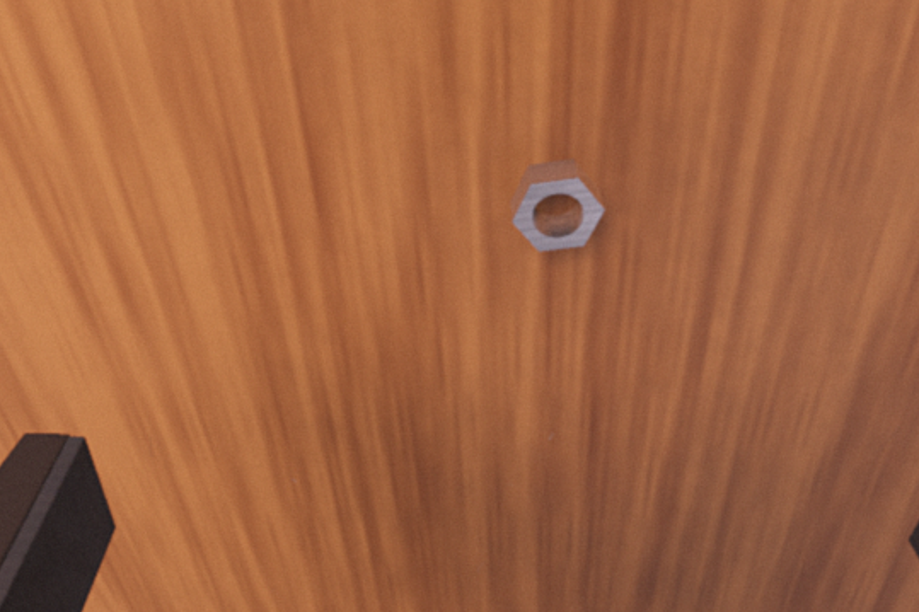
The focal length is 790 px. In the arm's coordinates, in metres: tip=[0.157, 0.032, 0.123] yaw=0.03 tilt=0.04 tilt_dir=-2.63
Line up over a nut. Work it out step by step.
Nut: pixel (558, 225)
Where the gripper would land: (495, 177)
Error right in the picture ~ 0.014 m
Error up in the picture ~ -0.009 m
Picture right, in the arm's axes = (cos(yaw), sin(yaw)) = (cos(0.03), sin(0.03)) = (1.000, 0.030)
Picture up, in the arm's axes = (-sin(yaw), cos(yaw)) = (-0.030, 1.000)
Move = error right * picture right + error up * picture up = 0.014 * (1.000, 0.030) + (-0.009) * (-0.030, 1.000) = (0.014, -0.009) m
Target = tip + move = (0.157, 0.032) + (0.014, -0.009) = (0.171, 0.023) m
Distance to move = sqrt(0.014**2 + (-0.009)**2) = 0.017 m
Lined up already (within 0.02 m)? 0.017 < 0.02, so yes
